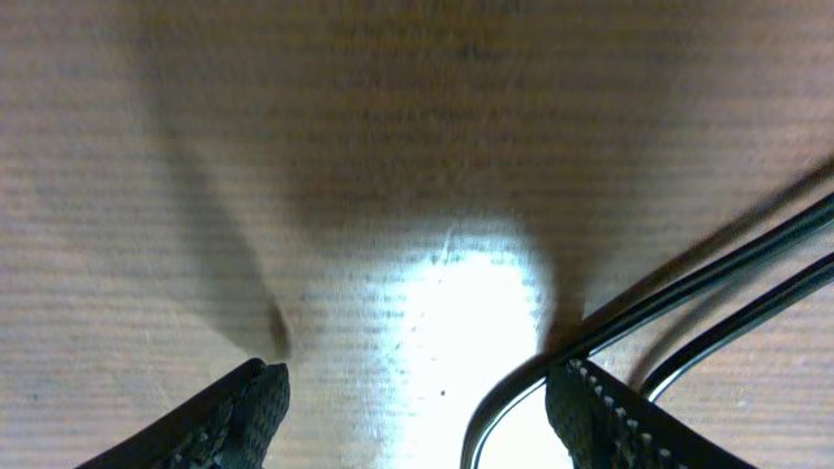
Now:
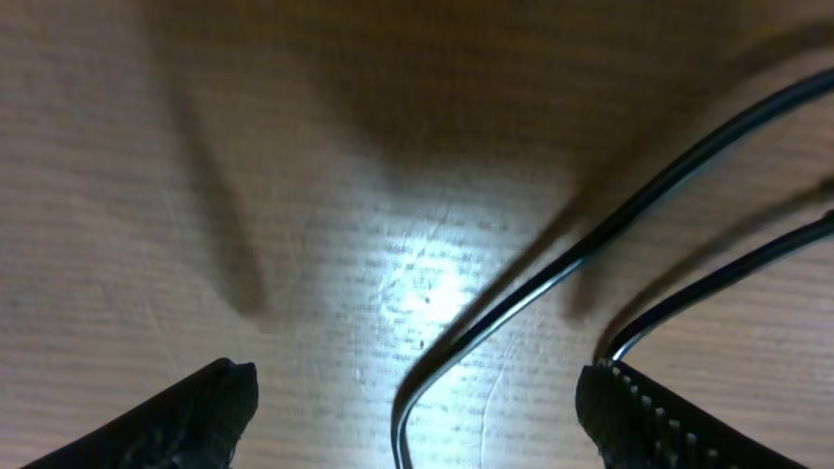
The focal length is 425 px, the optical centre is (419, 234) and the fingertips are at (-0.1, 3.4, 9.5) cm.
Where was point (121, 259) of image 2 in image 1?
[127, 348]
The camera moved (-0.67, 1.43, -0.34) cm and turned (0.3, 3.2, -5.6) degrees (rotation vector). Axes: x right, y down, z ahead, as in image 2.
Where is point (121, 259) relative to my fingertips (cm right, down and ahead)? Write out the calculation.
Match in image 1: (127, 348)
Lens distortion: small
With the camera's turn undone = (127, 348) rotated by (-0.3, -3.2, 5.6) degrees = (80, 324)
Disparity in y = 324 − 259 = 65 px
Pixels from centre = 324 − 234 = 90 px
Depth = (focal length × move down − pixels from centre × move ahead) / disparity = (425 × 1.43 − 90 × (-0.34)) / 65 = (607.75 − (-30.6)) / 65 = 638.35 / 65 = 9.8 cm
Right of the camera = (x − centre x) × depth / focal length = (121 − 419) × 9.8 / 425 = -6.9 cm
Down from the camera = (y − centre y) × depth / focal length = (259 − 234) × 9.8 / 425 = 0.6 cm
Offset = (right, down, depth) − fingertips = (-6.9, 0.6, 9.8) − (-0.1, 3.4, 9.5) = (-6.8, -2.8, 0.3) cm
Would closing now pinch that exact spot? no
